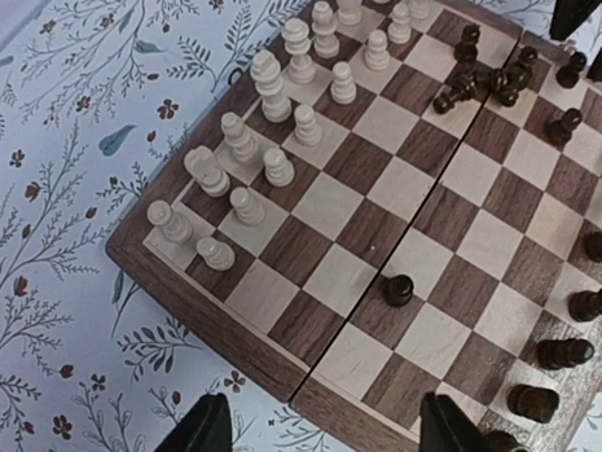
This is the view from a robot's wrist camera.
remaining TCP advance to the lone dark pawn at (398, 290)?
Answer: 10.2 cm
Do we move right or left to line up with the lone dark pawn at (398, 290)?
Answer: right
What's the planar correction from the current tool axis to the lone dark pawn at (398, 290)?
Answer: right by 3.4 cm, down by 4.3 cm
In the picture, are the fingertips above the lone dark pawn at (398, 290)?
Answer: no
